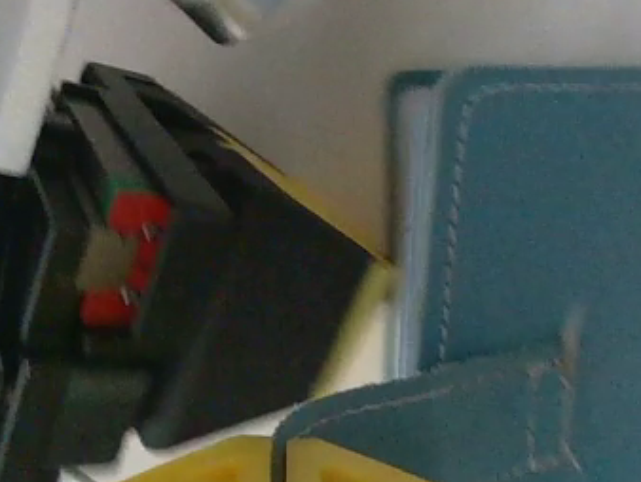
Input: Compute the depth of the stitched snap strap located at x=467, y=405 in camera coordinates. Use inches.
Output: 4.4 inches.
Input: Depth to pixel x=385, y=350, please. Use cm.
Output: I'd say 19.2 centimeters.
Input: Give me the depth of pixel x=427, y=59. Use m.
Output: Approximately 0.173 meters.
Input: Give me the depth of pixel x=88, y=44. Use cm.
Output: Roughly 21.7 centimeters from the viewpoint.
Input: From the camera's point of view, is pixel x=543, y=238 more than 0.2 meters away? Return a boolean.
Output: False
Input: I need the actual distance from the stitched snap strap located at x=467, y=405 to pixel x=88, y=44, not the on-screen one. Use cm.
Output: They're about 16.2 centimeters apart.
